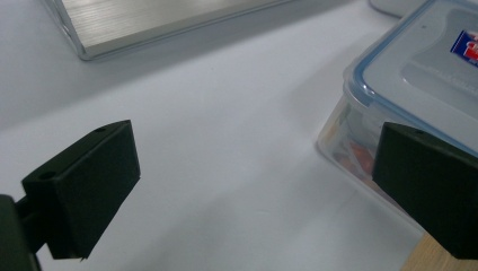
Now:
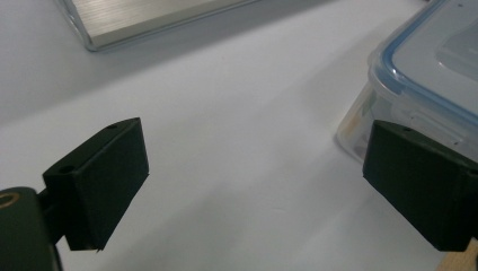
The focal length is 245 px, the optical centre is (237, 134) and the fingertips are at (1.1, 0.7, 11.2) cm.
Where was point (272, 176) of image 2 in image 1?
[257, 180]
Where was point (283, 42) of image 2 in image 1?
[269, 54]
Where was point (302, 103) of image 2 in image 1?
[286, 112]
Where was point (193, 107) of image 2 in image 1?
[183, 115]
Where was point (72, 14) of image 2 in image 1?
[66, 24]
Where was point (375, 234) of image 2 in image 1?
[354, 233]
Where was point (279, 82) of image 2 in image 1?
[264, 92]
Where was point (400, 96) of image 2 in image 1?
[369, 108]
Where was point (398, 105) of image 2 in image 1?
[368, 116]
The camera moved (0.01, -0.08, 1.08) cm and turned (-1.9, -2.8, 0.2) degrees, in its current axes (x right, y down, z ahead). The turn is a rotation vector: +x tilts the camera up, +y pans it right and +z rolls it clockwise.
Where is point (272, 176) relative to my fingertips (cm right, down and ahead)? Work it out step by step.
Same point in image 1: (257, 180)
Lens distortion: small
Corrected for the turn = (257, 180) rotated by (1.9, 2.8, -0.2) degrees = (269, 172)
Shift in y = 172 − 176 = -4 px, too small to triangulate
Estimated depth ≈ 14.9 cm
Right of the camera = (x − centre x) × depth / focal length = (272 − 237) × 14.9 / 245 = 2.1 cm
Down from the camera = (y − centre y) × depth / focal length = (176 − 134) × 14.9 / 245 = 2.6 cm
From the fingertips = (right, down, depth) − fingertips = (2.1, 2.6, 14.9) − (1.1, 0.7, 11.2) = (1.0, 1.9, 3.7) cm
If I closed now, would that point be between the fingertips? no
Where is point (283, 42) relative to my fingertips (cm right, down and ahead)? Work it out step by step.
Same point in image 1: (269, 54)
Lens distortion: small
Corrected for the turn = (269, 54) rotated by (1.9, 2.8, -0.2) degrees = (281, 44)
Shift in x = 281 − 283 = -2 px, too small to triangulate
Estimated depth ≈ 23.2 cm
Right of the camera = (x − centre x) × depth / focal length = (283 − 237) × 23.2 / 245 = 4.4 cm
Down from the camera = (y − centre y) × depth / focal length = (42 − 134) × 23.2 / 245 = -8.7 cm
From the fingertips = (right, down, depth) − fingertips = (4.4, -8.7, 23.2) − (1.1, 0.7, 11.2) = (3.3, -9.4, 12.0) cm
If I closed now, would that point be between the fingertips? no
